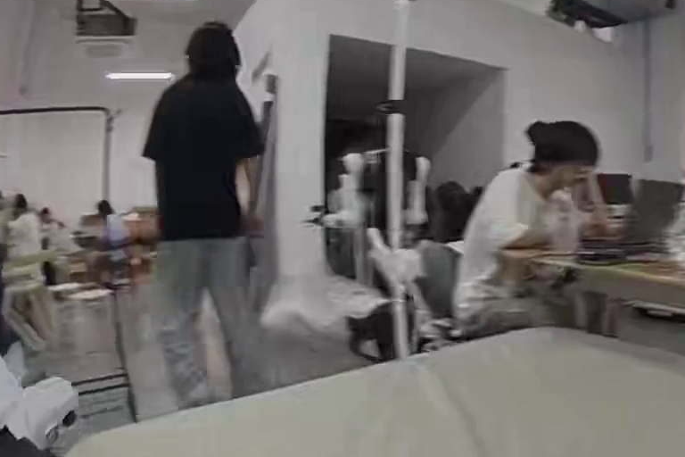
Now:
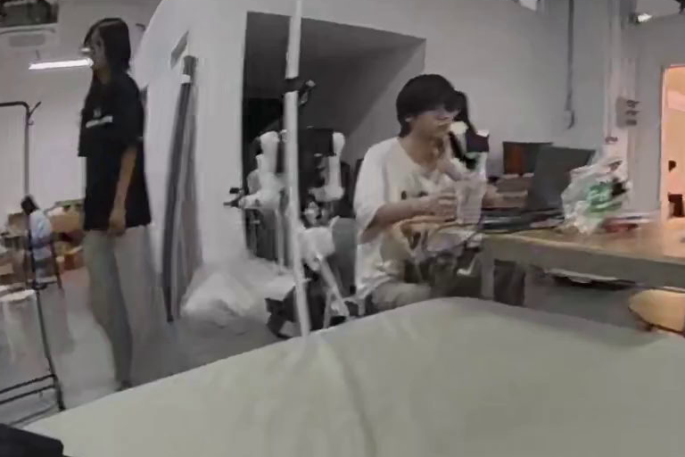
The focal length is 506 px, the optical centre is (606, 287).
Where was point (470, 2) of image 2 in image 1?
[548, 33]
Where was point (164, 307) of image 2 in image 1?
[246, 317]
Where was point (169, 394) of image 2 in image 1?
[261, 409]
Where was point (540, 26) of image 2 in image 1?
[617, 58]
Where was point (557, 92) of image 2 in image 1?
[635, 124]
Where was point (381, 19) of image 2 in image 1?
[461, 47]
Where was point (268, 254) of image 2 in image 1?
[347, 272]
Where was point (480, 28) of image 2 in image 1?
[558, 59]
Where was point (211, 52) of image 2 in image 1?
[293, 72]
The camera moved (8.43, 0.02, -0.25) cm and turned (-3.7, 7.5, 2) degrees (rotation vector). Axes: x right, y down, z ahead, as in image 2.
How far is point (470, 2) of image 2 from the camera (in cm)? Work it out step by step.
Match in image 1: (548, 33)
Lens distortion: too large to triangulate
Depth by eye: about 491.0 cm
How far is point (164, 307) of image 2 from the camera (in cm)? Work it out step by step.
Match in image 1: (246, 317)
Lens distortion: too large to triangulate
Depth by eye: about 260.7 cm
